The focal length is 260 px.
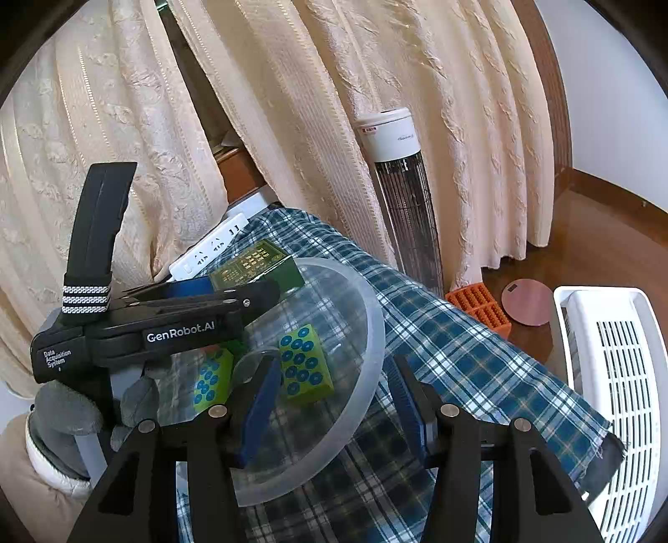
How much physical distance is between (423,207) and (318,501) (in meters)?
0.595

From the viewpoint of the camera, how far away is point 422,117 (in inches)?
21.74

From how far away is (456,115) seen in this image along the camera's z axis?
1.627ft

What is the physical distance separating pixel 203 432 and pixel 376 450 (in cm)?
10.2

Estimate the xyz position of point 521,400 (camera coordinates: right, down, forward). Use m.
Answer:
(0.103, 0.059, 0.107)

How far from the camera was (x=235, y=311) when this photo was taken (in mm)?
118

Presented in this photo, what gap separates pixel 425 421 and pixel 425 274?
26.49 inches

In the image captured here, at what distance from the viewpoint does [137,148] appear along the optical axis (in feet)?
1.140

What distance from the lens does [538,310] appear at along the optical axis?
0.829m

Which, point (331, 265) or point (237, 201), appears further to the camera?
point (237, 201)

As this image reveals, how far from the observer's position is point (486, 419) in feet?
0.360

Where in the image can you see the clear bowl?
[372,334]

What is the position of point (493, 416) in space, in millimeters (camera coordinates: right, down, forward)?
(86, 66, 109)

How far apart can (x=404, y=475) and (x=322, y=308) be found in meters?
0.158

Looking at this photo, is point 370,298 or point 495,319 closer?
point 370,298

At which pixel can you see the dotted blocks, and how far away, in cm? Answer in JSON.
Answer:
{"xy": [305, 368], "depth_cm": 17.1}

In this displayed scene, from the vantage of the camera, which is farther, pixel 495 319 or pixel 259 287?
pixel 495 319

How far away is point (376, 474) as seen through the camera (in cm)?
11.5

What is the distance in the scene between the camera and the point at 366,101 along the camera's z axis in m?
0.445
